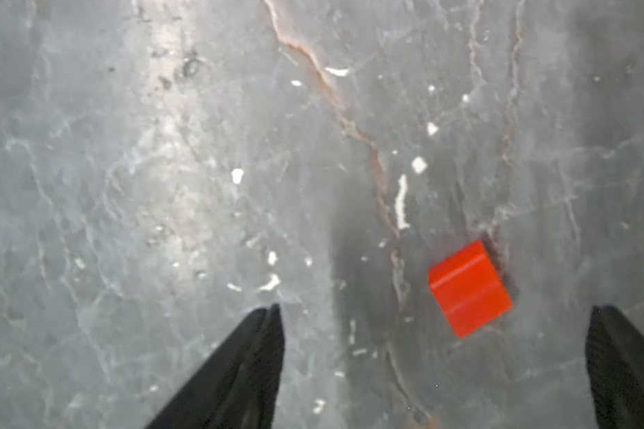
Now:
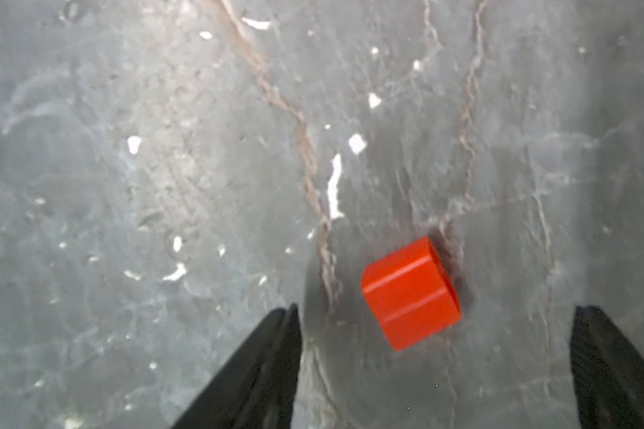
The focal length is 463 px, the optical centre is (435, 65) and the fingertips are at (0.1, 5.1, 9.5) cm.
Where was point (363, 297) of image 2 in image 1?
[428, 294]
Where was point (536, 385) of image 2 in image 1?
[574, 365]
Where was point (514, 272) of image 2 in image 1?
[551, 266]
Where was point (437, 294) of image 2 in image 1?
[489, 288]
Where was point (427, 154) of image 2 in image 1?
[476, 171]
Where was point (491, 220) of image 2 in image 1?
[530, 223]
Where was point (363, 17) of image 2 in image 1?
[422, 62]
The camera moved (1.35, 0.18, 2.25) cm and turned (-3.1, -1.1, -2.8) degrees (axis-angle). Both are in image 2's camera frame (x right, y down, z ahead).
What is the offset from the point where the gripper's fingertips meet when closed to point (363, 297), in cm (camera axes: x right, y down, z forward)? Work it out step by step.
Match in image 1: (428, 294)
Lens distortion: small
With the camera's turn undone = (428, 294) rotated by (3.1, 1.1, 2.8) degrees = (427, 263)
Parallax in x = 427 - 363 = 64 px
Pixels from centre = 427 - 435 = -8 px
Depth = (focal length * move right - pixels from centre * move ahead) / parallax = (463 * 1.35 - (-8) * 2.25) / 64 = (625.05 - (-18)) / 64 = 643.05 / 64 = 10.0 cm
Right of the camera ≈ -1.6 cm
Down from the camera ≈ 4.7 cm
From the fingertips = (right, down, depth) - fingertips = (-1.6, 4.7, 10.0) - (0.1, 5.1, 9.5) = (-1.7, -0.4, 0.5) cm
Between the fingers? maybe
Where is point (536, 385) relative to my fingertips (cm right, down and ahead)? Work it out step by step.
Match in image 1: (574, 365)
Lens distortion: small
With the camera's turn undone = (574, 365) rotated by (3.1, 1.1, 2.8) degrees = (565, 339)
Parallax in y = 339 - 385 = -46 px
Pixels from centre = 339 - 65 = 274 px
Depth = (focal length * move down - pixels from centre * move ahead) / parallax = (463 * 0.18 - 274 * 2.25) / (-46) = (83.34 - 616.5) / (-46) = -533.16 / (-46) = 11.6 cm
Right of the camera ≈ 2.5 cm
Down from the camera ≈ 7.5 cm
From the fingertips = (right, down, depth) - fingertips = (2.5, 7.5, 11.6) - (0.1, 5.1, 9.5) = (2.4, 2.4, 2.1) cm
Between the fingers? no
